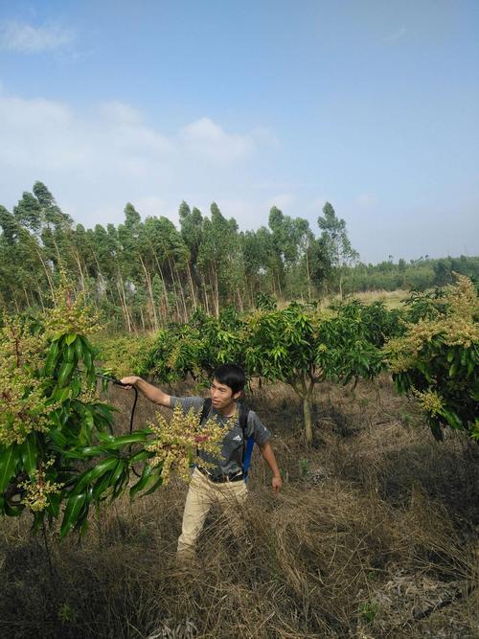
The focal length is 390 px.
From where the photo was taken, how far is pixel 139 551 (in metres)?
3.14

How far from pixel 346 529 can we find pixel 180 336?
6228 mm

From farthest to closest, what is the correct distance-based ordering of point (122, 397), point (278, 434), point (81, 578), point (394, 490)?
point (122, 397) > point (278, 434) > point (394, 490) > point (81, 578)

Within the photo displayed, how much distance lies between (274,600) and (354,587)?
2.00ft

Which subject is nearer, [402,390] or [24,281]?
[402,390]

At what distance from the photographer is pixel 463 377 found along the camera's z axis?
2.87 m

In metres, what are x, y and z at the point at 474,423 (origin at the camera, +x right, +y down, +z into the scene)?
(1.78, 0.79, 2.93)

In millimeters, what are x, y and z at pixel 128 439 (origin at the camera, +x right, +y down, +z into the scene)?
(-526, 569, 1841)

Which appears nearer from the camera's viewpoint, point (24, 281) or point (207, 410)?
point (207, 410)

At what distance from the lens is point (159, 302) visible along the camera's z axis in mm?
37625

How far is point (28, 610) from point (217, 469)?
1.56 metres

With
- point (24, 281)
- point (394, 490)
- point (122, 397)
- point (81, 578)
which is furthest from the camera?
point (24, 281)

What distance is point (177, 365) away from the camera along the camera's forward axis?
8.23 m

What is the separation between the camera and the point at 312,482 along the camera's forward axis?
496cm

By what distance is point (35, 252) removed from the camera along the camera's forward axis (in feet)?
90.9

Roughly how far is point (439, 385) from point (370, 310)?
6.96m

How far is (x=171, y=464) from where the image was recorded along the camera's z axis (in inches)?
71.7

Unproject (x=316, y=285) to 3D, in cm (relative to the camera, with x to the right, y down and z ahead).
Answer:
(779, -348, 3909)

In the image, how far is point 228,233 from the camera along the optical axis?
3572 cm

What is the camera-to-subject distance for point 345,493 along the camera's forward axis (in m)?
3.92

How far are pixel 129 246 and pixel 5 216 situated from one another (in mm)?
9160

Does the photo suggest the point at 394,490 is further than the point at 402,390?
Yes

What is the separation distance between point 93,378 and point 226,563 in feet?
5.73
